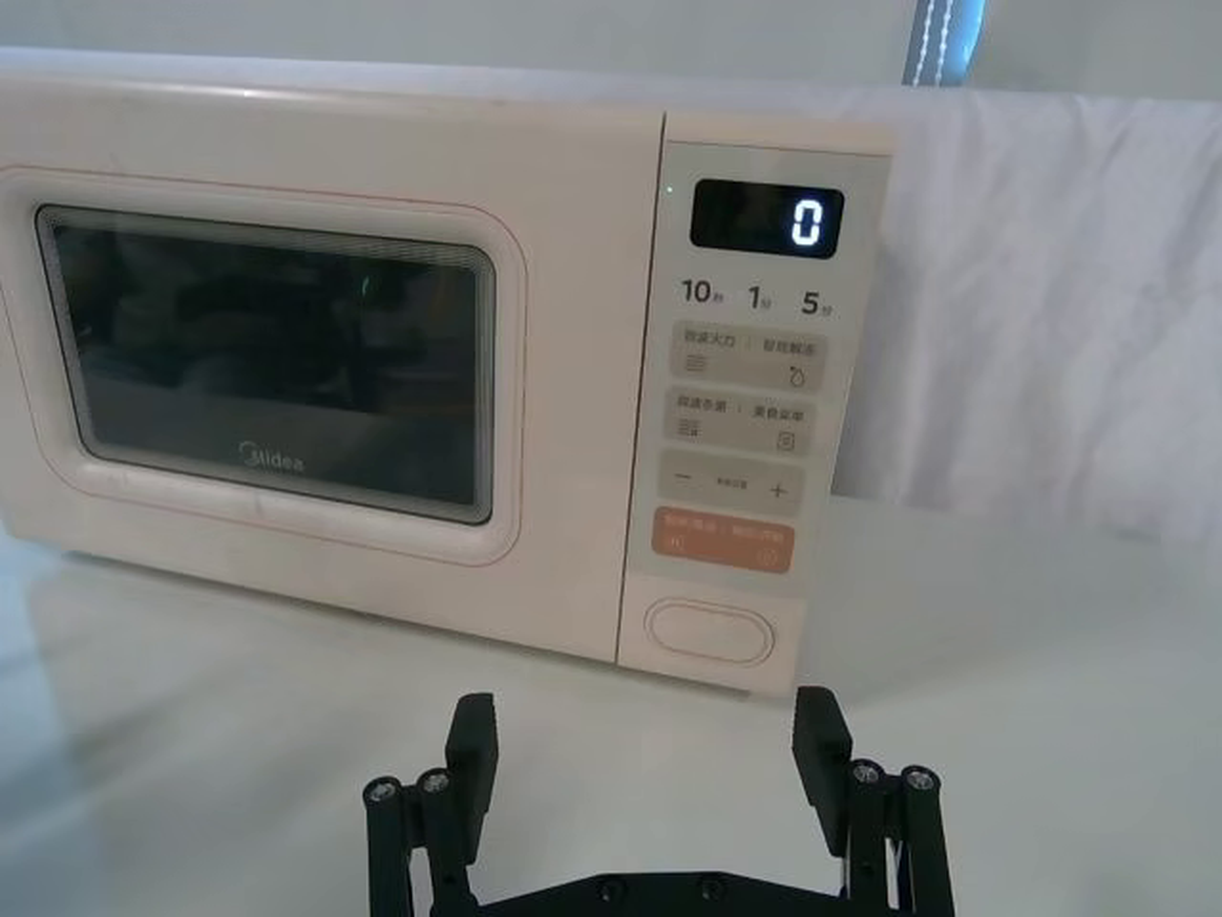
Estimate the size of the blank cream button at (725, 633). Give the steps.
True span ≈ 5.9 cm
Opposite edges: (644, 620), (774, 642)
Span in pixels = √((774 - 644)² + (642 - 620)²) = 132 px
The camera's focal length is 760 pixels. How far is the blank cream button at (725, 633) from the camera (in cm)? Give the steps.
Distance from the camera = focal length · true span / span in pixels = 760 · 5.9 / 132 = 34.0 cm
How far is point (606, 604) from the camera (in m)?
0.346
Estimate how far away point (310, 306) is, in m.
0.328
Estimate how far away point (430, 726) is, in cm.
32.8
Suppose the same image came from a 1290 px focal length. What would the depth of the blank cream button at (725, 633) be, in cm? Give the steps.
Distance from the camera = focal length · true span / span in pixels = 1290 · 5.9 / 132 = 57.7 cm
